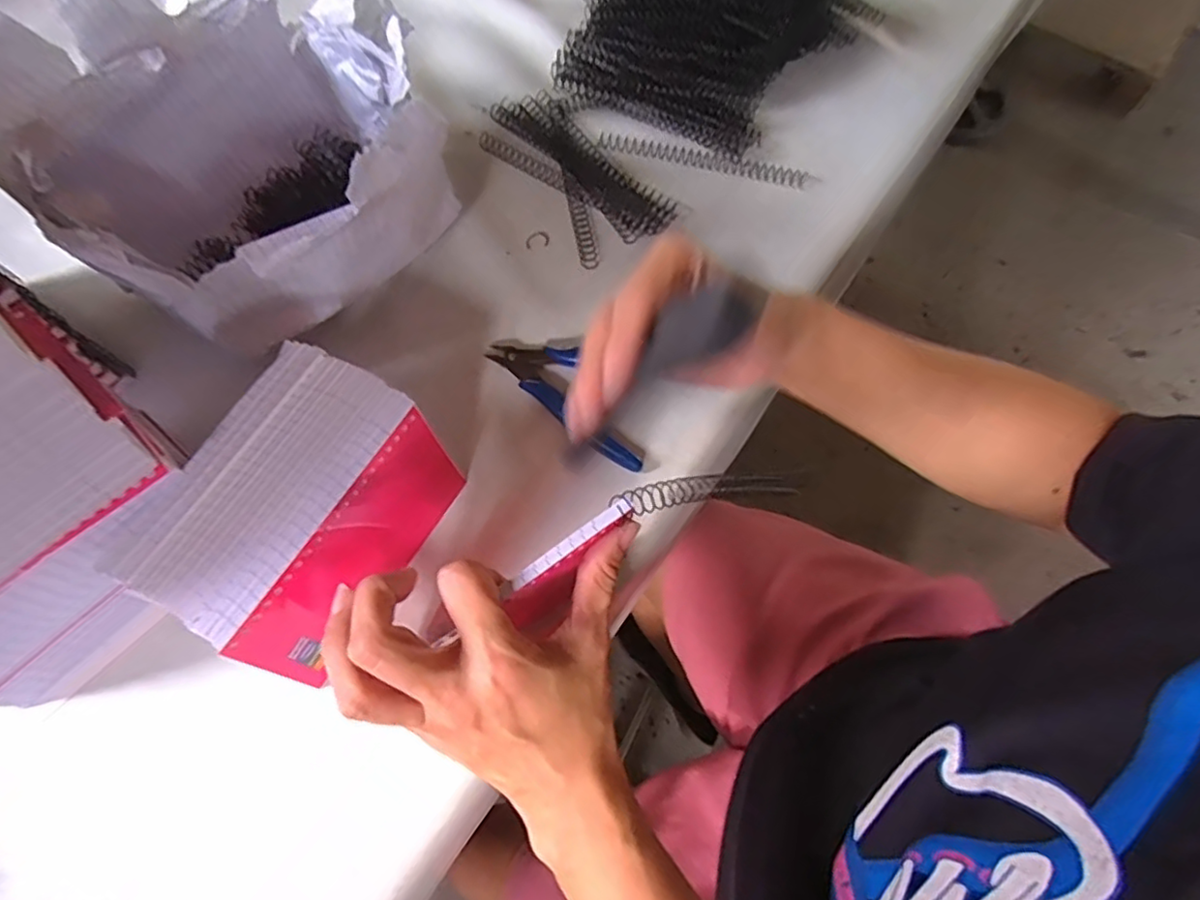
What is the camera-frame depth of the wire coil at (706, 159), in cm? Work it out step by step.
Edges: (597, 139), (816, 181)
Physical size across the view: about 17.4 cm
Size in the image = sqrt((816 - 597)^2 + (181 - 139)^2) = 223 px
Focal length: about 620 px
Distance = focal length * physical size / size in the image = 620 * 17.4 / 223 = 48.4 cm
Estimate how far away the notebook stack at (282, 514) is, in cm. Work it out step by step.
Edges: (385, 384), (201, 638)
Physical size across the view: about 15.5 cm
Size in the image = sqrt((385 - 201)^2 + (638 - 384)^2) = 314 px
Distance = focal length * physical size / size in the image = 620 * 15.5 / 314 = 30.6 cm
